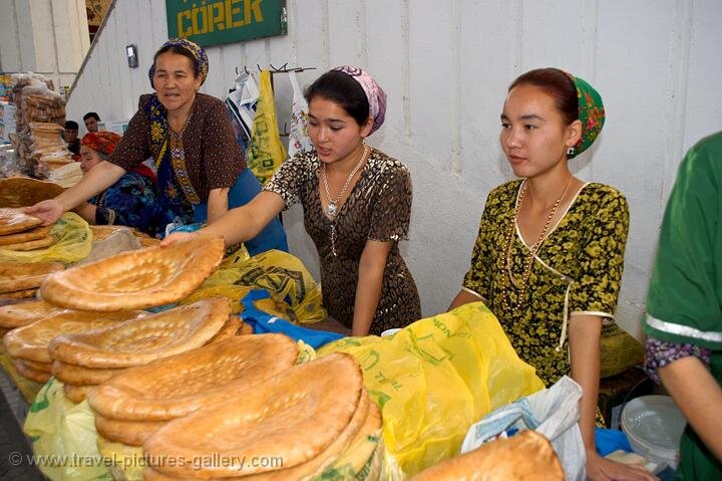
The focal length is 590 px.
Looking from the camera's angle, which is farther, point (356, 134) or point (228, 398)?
point (356, 134)

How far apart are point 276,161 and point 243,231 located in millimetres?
2103

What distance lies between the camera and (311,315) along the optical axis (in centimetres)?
248

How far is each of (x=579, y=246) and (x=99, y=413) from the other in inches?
53.0

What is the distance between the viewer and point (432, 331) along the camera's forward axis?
1372mm

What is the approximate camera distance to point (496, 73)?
3119 mm

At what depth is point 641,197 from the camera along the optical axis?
2594mm

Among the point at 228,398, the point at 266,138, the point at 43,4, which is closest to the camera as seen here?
the point at 228,398

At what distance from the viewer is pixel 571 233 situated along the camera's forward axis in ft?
5.81

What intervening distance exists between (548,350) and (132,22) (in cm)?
644

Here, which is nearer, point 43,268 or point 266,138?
point 43,268

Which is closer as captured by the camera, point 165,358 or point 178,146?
point 165,358

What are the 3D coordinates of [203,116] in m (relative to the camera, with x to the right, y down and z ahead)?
(-0.77, -0.60, 2.89)

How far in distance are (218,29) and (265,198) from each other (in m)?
3.45

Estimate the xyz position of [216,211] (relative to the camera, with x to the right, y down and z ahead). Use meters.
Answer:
(-0.68, -0.14, 2.79)

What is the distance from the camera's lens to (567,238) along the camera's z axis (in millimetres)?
1774

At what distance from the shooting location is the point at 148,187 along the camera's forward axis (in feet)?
11.4

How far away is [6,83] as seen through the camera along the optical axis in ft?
24.9

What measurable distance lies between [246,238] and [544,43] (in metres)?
1.74

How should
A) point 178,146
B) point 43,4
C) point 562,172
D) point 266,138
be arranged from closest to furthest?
point 562,172 → point 178,146 → point 266,138 → point 43,4

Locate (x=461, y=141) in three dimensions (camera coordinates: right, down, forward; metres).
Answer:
(0.58, -0.57, 3.38)

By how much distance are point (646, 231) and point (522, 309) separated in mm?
1075

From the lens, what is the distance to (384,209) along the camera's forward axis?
2.22m
